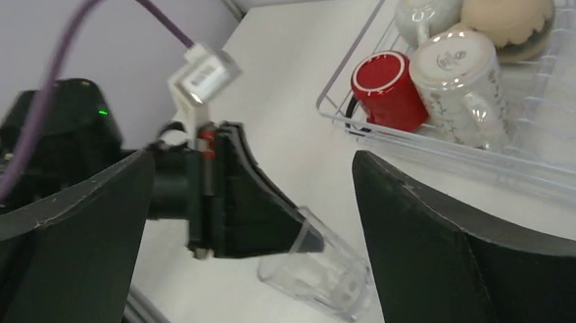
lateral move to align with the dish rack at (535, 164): 307mm to the right
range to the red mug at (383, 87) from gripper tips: 368mm
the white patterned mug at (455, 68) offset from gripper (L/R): 206mm to the right
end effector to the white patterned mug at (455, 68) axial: 206mm
